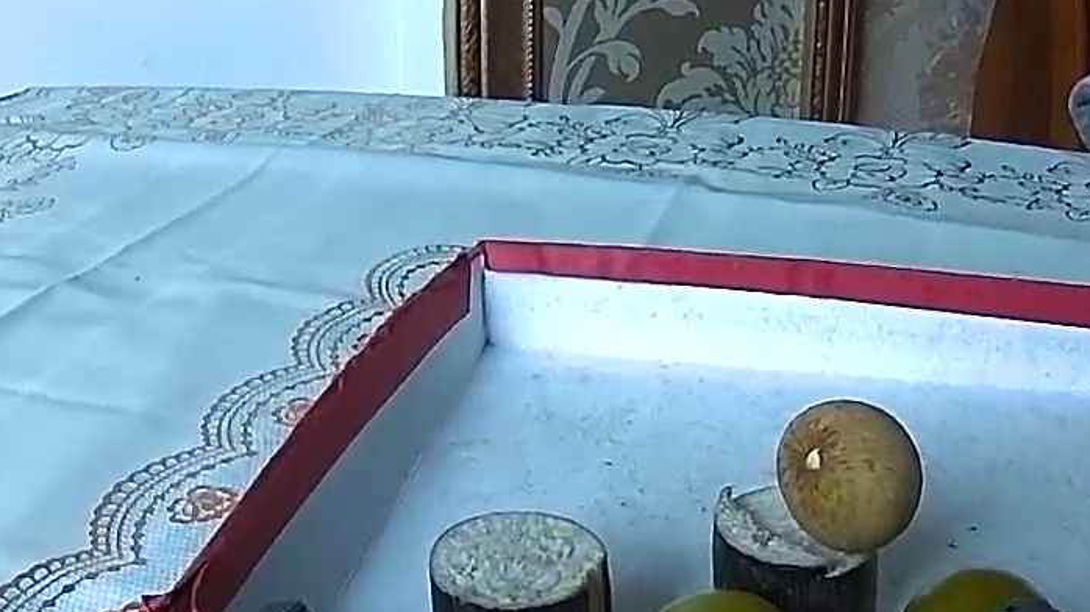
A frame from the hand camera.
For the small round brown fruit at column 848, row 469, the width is 27 millimeters.
